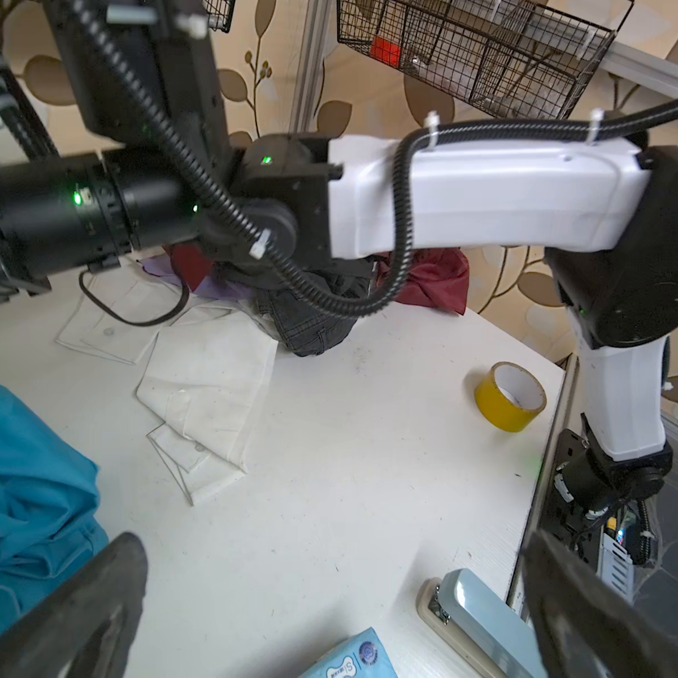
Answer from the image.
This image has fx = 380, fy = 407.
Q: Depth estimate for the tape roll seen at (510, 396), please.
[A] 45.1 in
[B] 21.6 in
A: B
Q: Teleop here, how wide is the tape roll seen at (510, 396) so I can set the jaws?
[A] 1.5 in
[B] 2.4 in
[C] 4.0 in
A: C
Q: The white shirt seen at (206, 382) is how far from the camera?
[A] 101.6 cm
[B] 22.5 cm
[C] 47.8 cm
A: C
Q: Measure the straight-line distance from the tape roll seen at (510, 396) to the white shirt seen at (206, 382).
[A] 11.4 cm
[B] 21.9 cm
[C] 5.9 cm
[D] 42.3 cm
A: D
